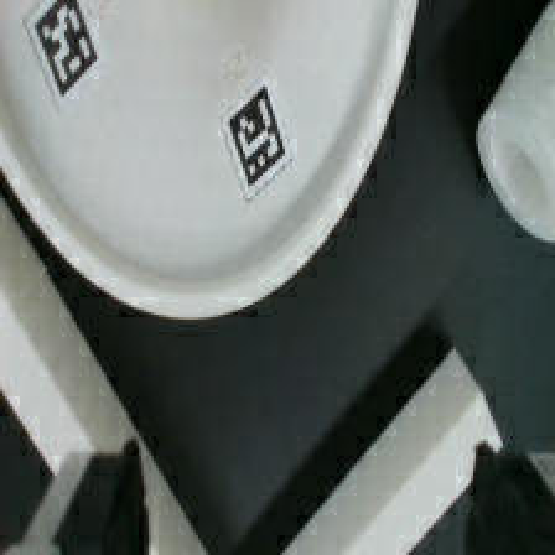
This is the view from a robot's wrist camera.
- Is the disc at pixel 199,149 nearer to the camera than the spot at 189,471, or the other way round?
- the disc at pixel 199,149
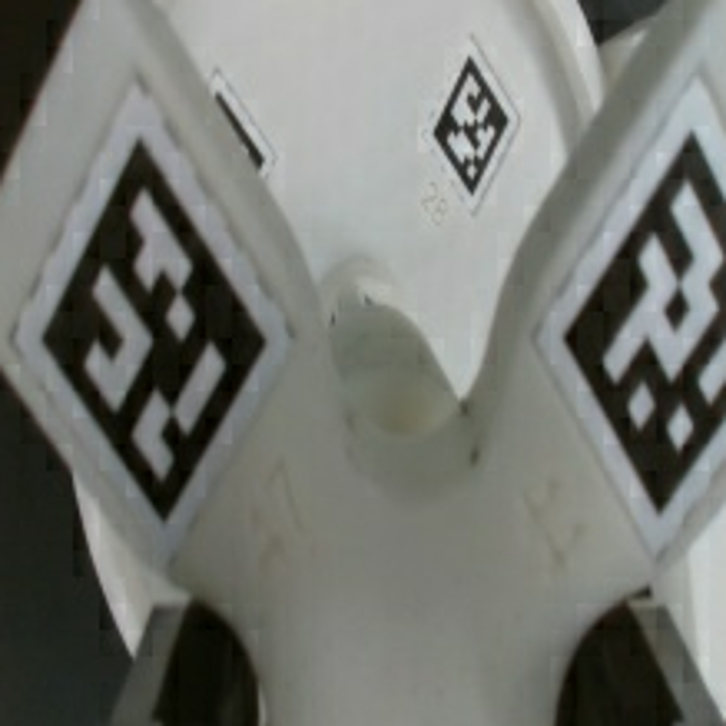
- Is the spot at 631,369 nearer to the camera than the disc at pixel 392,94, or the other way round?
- the spot at 631,369
